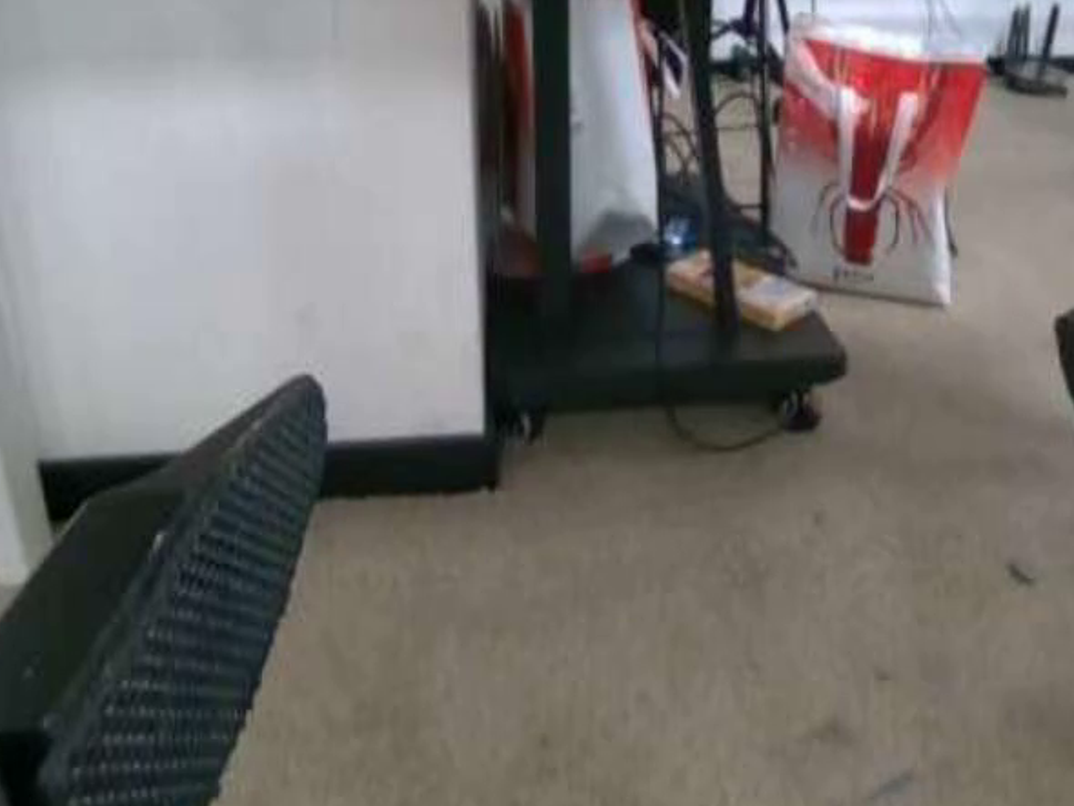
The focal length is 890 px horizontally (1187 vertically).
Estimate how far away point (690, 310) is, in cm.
111.5
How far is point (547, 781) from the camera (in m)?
0.635
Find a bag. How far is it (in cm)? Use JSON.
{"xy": [876, 117], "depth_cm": 129.5}
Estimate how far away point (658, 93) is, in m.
1.218
